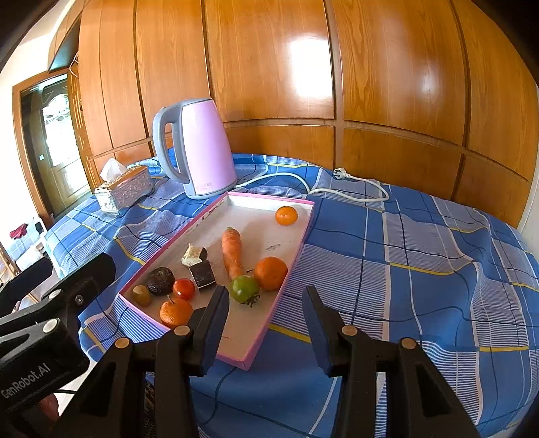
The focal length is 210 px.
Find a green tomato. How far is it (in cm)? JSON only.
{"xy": [244, 288], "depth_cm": 22.0}
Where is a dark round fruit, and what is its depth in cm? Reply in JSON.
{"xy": [160, 280], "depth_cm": 23.9}
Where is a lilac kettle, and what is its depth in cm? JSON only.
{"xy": [198, 148], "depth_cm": 41.3}
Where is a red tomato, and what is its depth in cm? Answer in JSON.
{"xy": [183, 288], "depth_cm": 22.8}
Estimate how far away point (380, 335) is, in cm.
18.2
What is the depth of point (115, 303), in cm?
23.2
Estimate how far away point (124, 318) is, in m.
0.21
